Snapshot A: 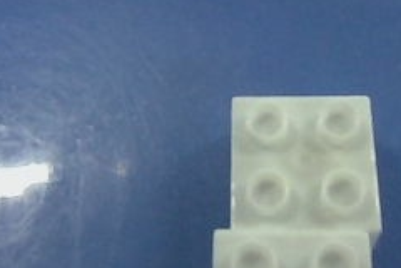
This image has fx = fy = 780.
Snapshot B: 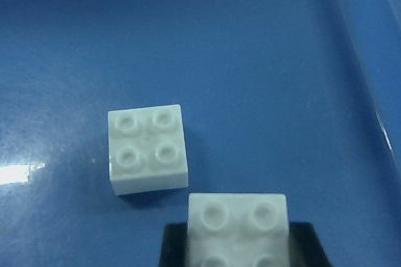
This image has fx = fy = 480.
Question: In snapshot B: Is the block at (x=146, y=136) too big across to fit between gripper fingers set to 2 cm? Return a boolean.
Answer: true

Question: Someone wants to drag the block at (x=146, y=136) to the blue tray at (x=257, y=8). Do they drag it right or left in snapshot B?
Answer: right

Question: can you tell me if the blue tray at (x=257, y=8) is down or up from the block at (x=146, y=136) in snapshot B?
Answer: up

